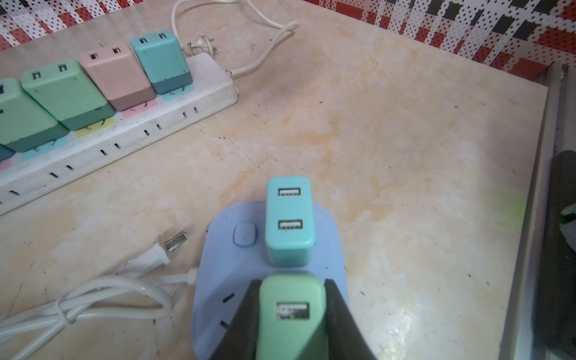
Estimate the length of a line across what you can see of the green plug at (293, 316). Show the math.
Real size: about 2.4 cm
Opposite edges: (259, 316), (325, 316)
Size in pixels = 325 - 259 = 66 px
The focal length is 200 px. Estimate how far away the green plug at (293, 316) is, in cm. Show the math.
Depth = focal length * real size / size in pixels = 200 * 2.4 / 66 = 7.3 cm
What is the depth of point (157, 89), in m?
0.216
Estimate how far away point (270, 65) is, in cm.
30.9
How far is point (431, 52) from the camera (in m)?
0.331
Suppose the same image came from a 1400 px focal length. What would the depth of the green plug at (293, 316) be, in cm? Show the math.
Depth = focal length * real size / size in pixels = 1400 * 2.4 / 66 = 50.9 cm
